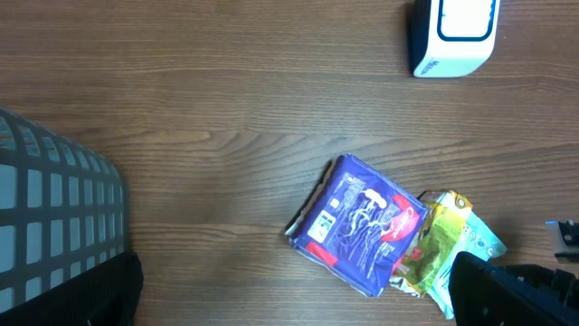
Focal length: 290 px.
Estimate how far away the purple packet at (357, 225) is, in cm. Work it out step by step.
Real span ≈ 12.7 cm
Endpoints: (329, 269), (388, 179)
Apparent span = √((388 - 329)² + (269 - 179)²) = 108 px
Depth = focal length × real span / apparent span = 290 × 12.7 / 108 = 34.1 cm
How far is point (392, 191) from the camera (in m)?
0.350
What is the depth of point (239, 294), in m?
0.380
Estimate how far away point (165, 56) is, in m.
0.410
